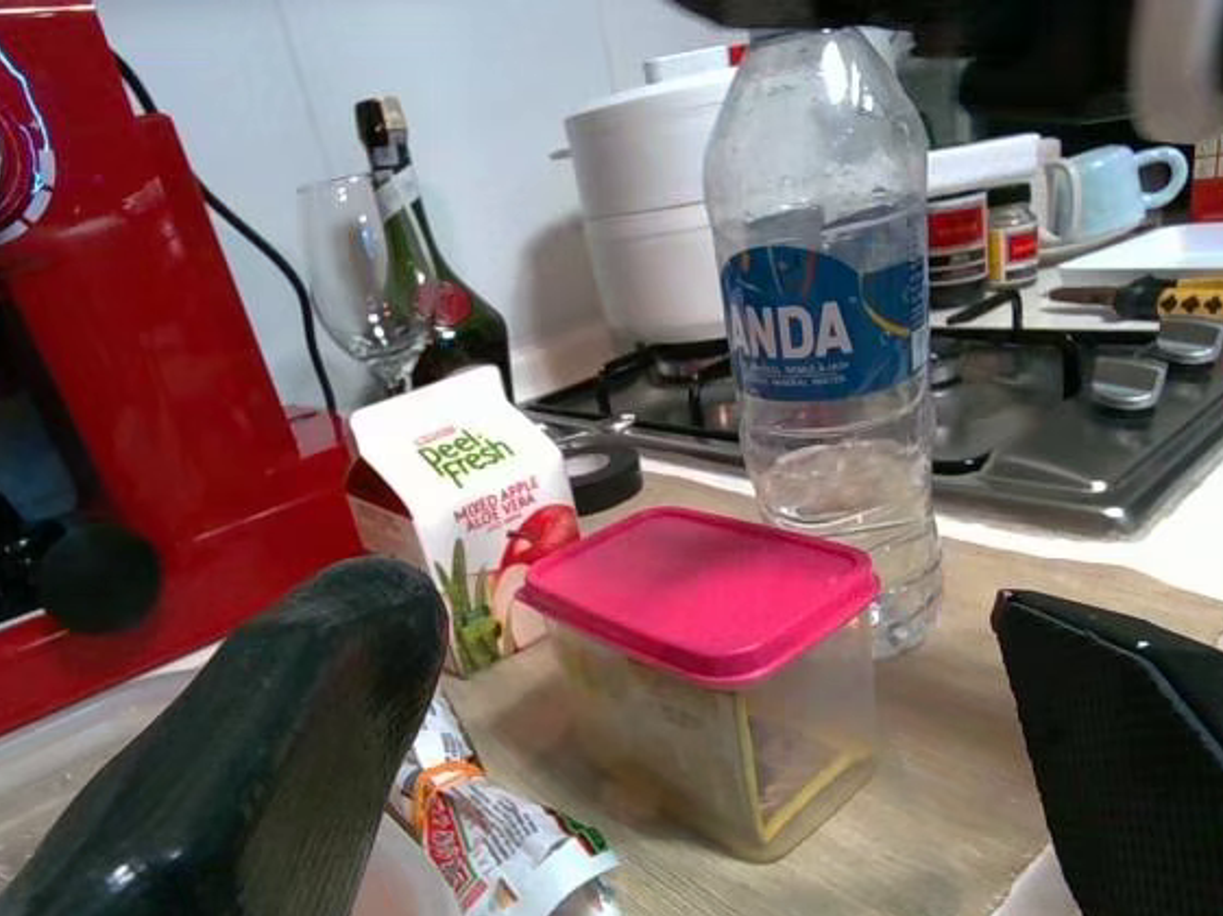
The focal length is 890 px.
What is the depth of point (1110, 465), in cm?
40.3
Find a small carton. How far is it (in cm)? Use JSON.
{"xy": [456, 485], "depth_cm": 33.5}
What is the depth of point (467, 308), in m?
0.609
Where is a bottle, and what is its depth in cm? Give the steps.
Location: (818, 147)
Opposite edges: (730, 347), (926, 340)
Span in the image = √((926 - 730)² + (347 - 340)²) = 196 px
Physical span ≈ 5.8 cm
Depth = focal length × physical span / span in the image = 890 × 5.8 / 196 = 26.3 cm
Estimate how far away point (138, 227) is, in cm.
39.7
